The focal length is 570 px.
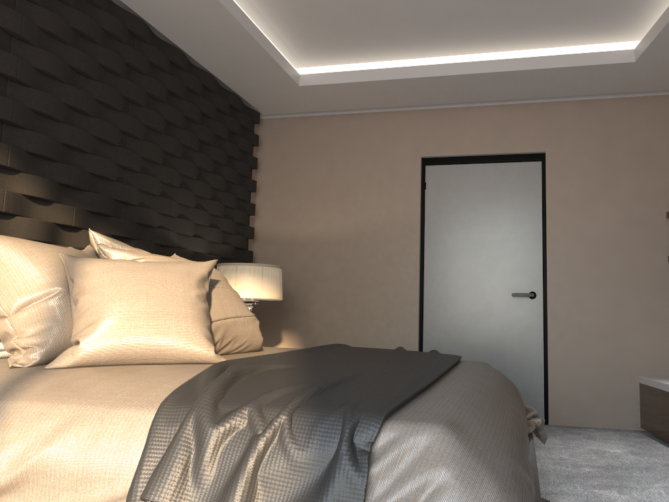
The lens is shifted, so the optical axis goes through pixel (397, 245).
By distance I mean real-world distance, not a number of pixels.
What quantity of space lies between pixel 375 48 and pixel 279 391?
325cm

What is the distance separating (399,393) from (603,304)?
326 cm

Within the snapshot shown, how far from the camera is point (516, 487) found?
1.20 meters

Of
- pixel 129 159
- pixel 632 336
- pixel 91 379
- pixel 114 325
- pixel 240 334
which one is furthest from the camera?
pixel 632 336

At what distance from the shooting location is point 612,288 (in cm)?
430

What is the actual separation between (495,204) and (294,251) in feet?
5.69

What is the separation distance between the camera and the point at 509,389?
2.24 meters

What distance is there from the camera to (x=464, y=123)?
4.70 meters

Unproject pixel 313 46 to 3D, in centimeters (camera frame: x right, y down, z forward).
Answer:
(-60, -142, 410)

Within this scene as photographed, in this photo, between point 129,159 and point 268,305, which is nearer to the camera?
point 129,159

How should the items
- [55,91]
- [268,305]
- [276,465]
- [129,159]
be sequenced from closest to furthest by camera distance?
[276,465]
[55,91]
[129,159]
[268,305]

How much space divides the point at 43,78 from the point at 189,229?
4.48 ft

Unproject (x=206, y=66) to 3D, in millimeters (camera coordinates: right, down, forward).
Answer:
(-1343, -1259, 4046)

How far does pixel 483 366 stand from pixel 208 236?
95.2 inches

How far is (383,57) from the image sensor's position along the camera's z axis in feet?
14.0

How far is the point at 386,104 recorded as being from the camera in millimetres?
4720

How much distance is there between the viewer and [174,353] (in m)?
1.85

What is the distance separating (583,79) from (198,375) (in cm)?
357

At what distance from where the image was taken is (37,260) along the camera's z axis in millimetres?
1944

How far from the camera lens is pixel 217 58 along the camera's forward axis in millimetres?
3917

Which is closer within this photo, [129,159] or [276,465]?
[276,465]

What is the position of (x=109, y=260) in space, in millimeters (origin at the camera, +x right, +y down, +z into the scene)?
(-980, 52, 1953)

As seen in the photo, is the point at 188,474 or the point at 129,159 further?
the point at 129,159
